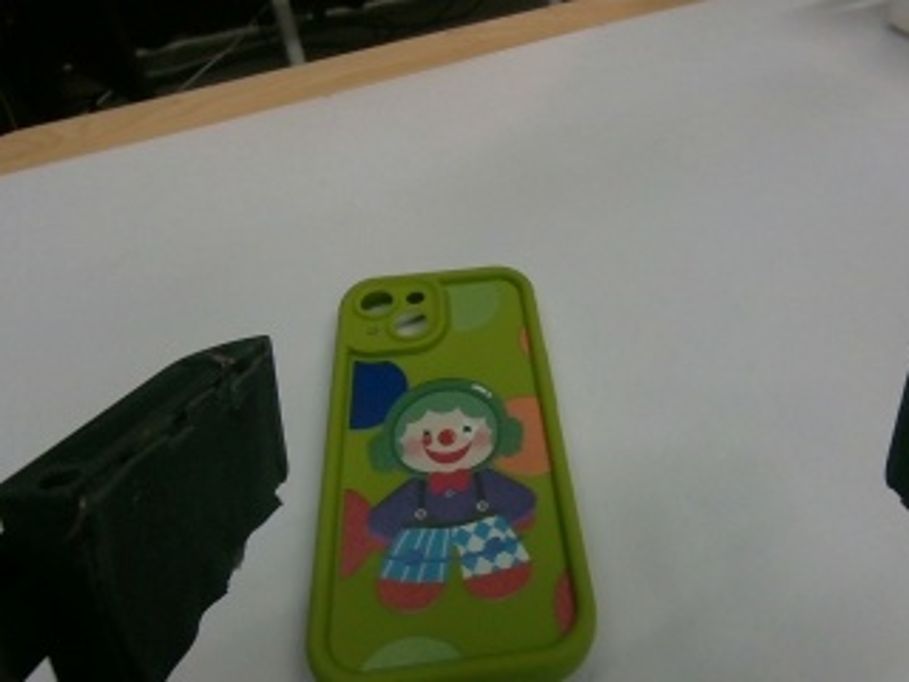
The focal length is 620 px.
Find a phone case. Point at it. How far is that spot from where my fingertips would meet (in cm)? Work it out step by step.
Where the fingertips would meet: at (581, 382), depth ~ 11.4 cm
Phone case: at (450, 589), depth ~ 16.7 cm
Forward = object depth - fingertip depth = 16.7 - 11.4 = 5.3 cm
Right of the fingertips ~ -3.1 cm
Down from the fingertips ~ 6.0 cm
Distance = sqrt(forward**2 + right**2 + down**2) = sqrt(5.3**2 + (-3.1)**2 + 6.0**2) = 8.6 cm
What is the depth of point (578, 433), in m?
0.211
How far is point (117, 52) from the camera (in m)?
1.293
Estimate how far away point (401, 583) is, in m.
0.168
